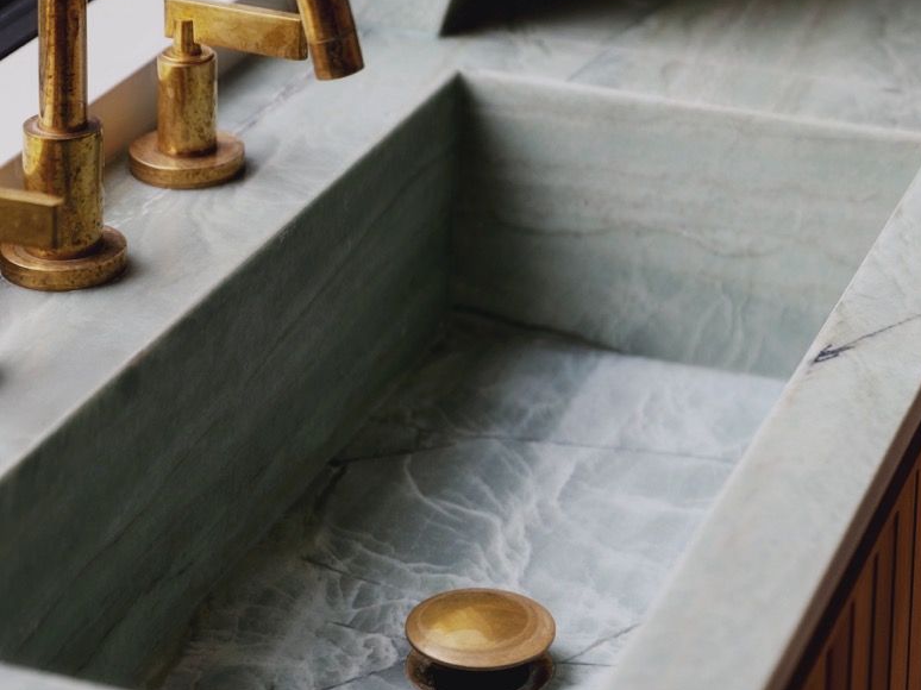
The stone sink basin lies at roughly 1.56 meters from the camera.
The direct distance between the stone sink basin located at [530, 395] and the spot at pixel [344, 154] works out to 0.17 meters.
Seen from the camera, the tarnished brass fitting located at [199, 89] lies at a depth of 1.43 meters.
Relative to the camera, the spot at pixel [200, 94] sits at a depth of 1.43 meters.
The distance from the camera to the brass drain stopper is 1.33 meters.
